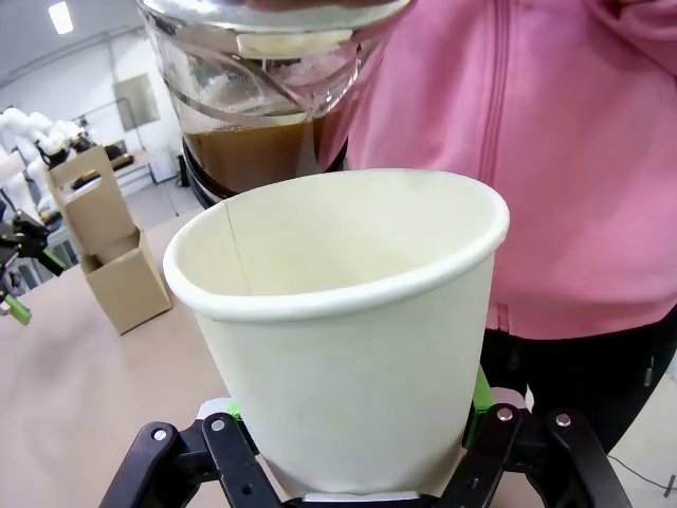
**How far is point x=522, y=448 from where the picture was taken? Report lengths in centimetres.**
Approx. 8.5 centimetres.

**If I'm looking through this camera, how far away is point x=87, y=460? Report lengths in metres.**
Approx. 0.262 metres.

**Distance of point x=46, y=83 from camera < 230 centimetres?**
Nope.

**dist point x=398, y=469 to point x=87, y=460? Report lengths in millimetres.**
Approx. 328 millimetres.

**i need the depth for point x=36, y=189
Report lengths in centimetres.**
Approx. 210.1 centimetres.

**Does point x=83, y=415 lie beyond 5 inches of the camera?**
Yep.

